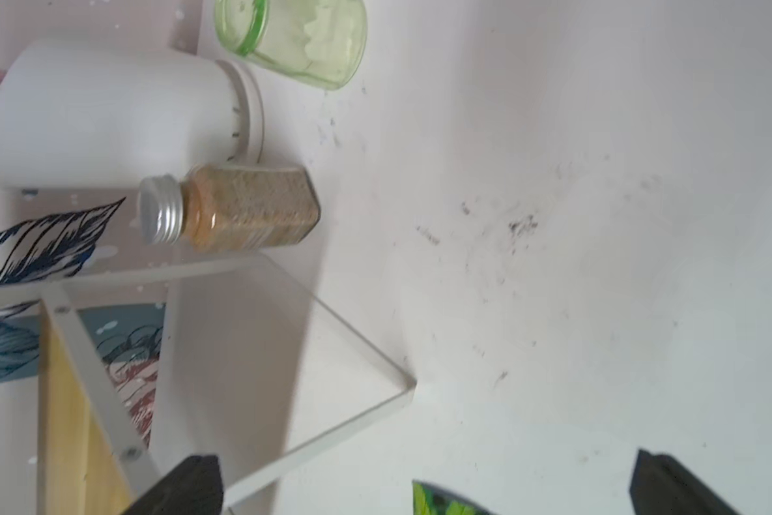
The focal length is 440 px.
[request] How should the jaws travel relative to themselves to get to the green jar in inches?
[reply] left: 3.4 inches / up: 2.9 inches / forward: 9.3 inches
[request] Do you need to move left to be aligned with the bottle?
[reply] yes
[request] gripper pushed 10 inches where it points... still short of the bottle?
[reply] no
